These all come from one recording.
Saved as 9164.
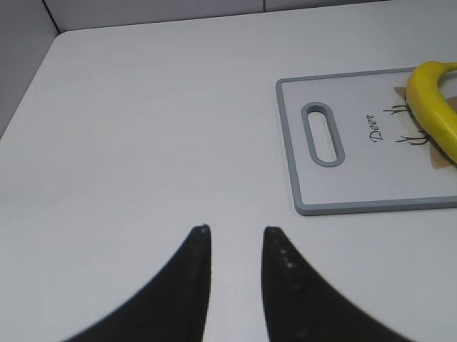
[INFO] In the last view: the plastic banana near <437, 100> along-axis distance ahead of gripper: 31.1cm.
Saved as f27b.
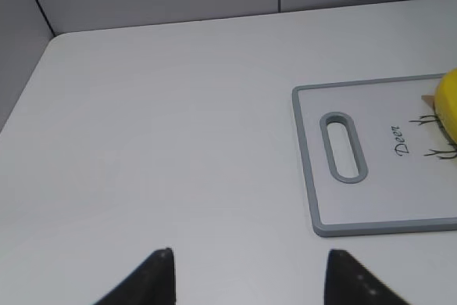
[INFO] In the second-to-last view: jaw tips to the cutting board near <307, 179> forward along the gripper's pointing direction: 26.3cm.
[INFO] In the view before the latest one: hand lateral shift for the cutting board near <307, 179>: 8.5cm right.
